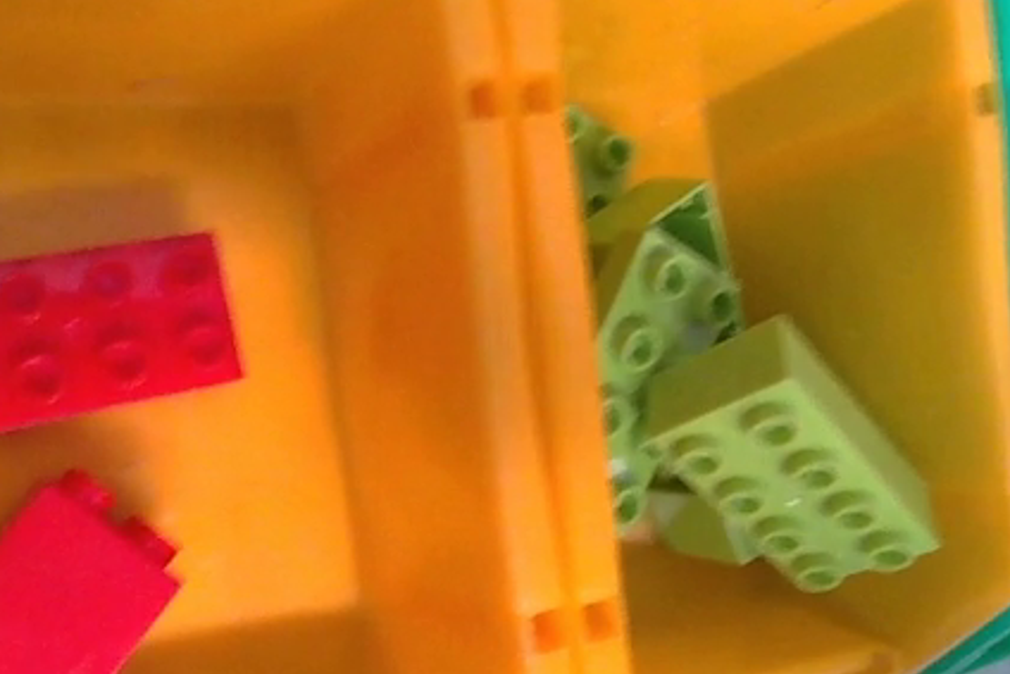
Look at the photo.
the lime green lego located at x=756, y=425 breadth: 36 mm.
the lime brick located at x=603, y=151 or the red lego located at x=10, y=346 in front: The red lego.
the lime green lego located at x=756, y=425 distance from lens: 178 mm.
